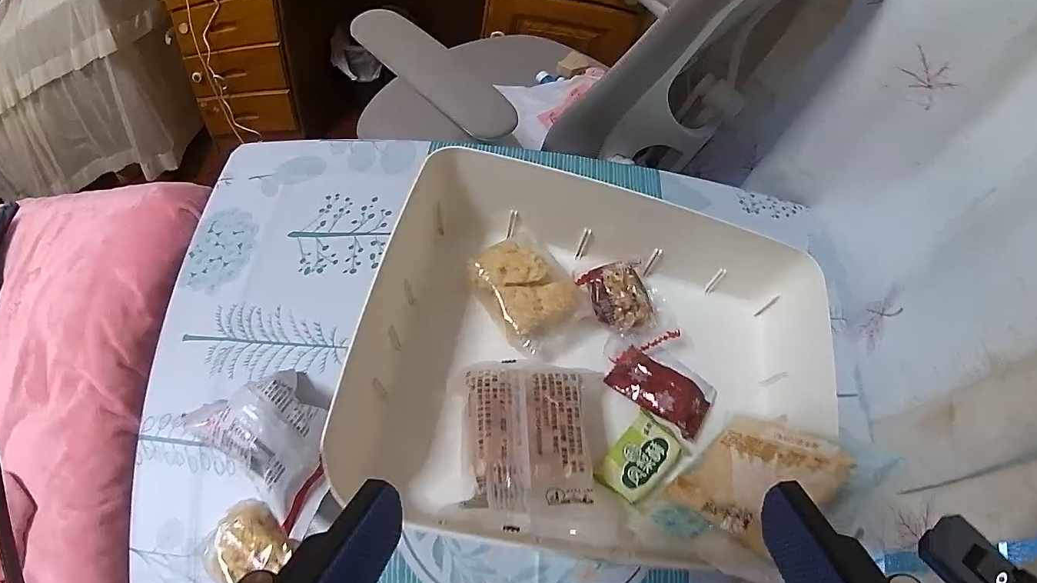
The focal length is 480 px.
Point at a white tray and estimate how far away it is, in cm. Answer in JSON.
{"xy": [393, 420], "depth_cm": 31.2}
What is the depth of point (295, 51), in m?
0.865
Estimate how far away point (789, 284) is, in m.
0.376
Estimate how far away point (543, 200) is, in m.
0.342
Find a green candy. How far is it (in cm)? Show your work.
Position in the image: (646, 451)
Edge pixels: (616, 441), (663, 479)
Span in pixels = sqrt((663 - 616)**2 + (479 - 441)**2) = 60 px
Physical span ~ 4.3 cm
Distance = focal length * physical span / span in pixels = 480 * 4.3 / 60 = 34.4 cm
